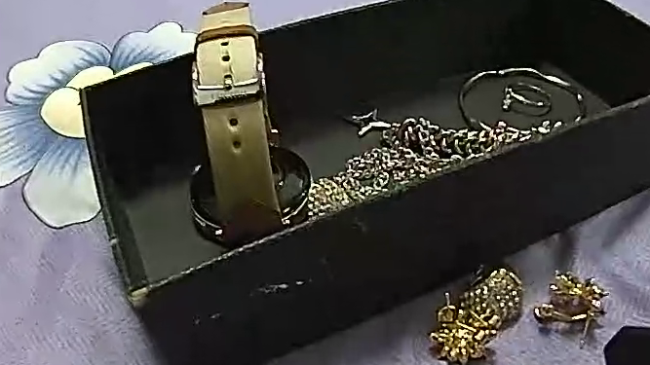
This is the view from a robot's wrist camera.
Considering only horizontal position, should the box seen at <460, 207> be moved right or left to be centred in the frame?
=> left
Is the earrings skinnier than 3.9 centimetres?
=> Yep.
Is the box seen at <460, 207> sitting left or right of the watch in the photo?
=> right
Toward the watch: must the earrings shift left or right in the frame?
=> left
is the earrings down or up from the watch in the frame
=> down
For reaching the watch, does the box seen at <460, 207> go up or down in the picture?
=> up
